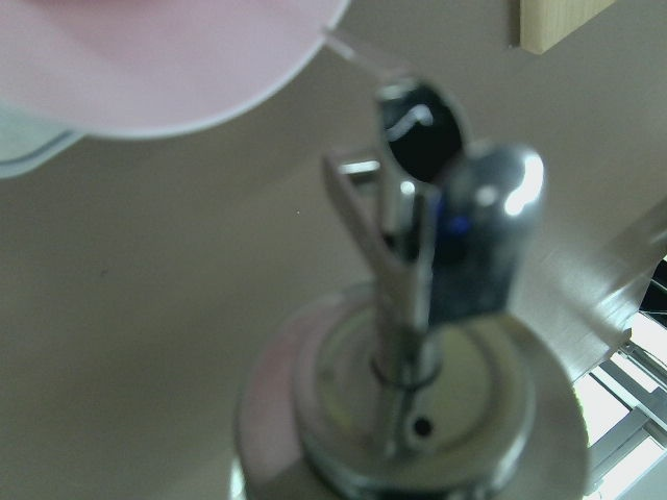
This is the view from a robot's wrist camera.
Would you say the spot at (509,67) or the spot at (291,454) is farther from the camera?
spot at (509,67)

